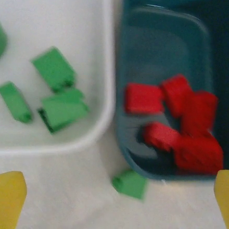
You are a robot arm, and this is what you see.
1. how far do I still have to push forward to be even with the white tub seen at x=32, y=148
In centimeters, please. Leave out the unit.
7.2
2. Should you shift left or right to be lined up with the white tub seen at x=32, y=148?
left
